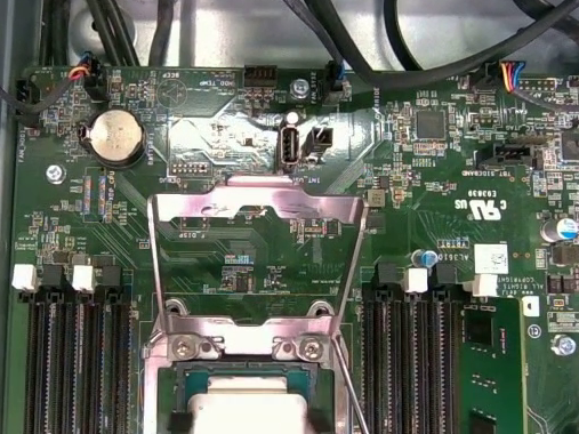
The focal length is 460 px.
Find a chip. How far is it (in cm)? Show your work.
Position in the image: (429, 120)
Edge pixels: (416, 125), (445, 125)
Span in pixels = 445 − 416 = 29 px
Actual span ≈ 1.2 cm
Depth = focal length × actual span ÷ span in pixels = 460 × 1.2 ÷ 29 = 19.0 cm
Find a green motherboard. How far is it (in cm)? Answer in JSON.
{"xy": [471, 362], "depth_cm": 15.7}
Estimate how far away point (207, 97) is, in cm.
17.8
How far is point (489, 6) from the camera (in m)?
0.20
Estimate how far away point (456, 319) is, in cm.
16.3
